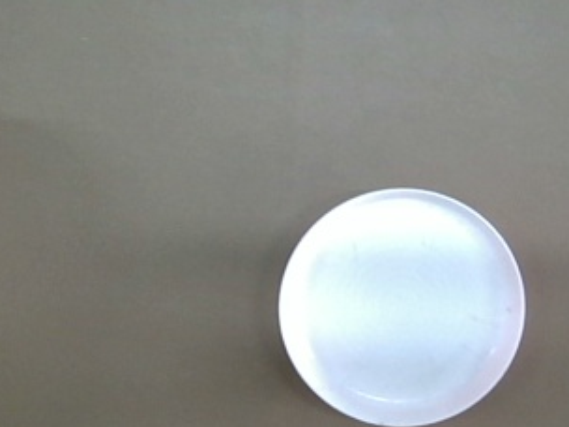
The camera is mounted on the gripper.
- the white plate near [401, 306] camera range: 21.7 inches.
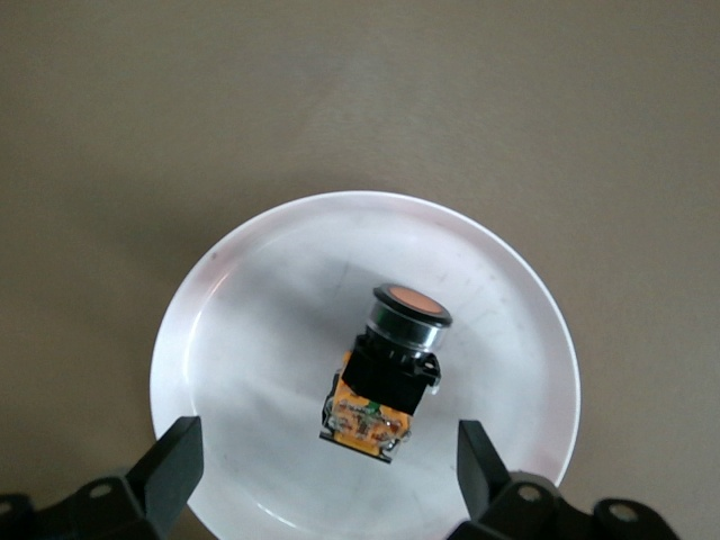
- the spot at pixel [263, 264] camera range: 7.6 inches.
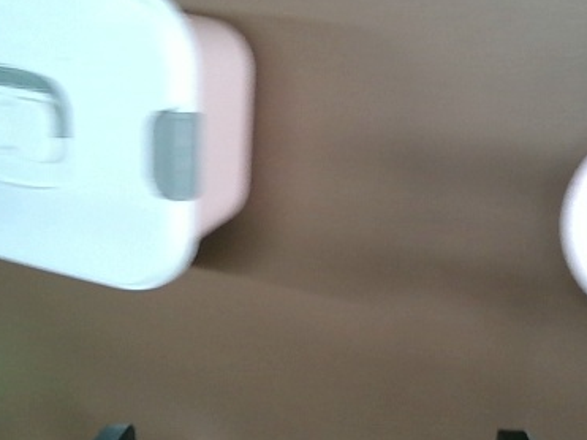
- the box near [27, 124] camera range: 20.1 inches.
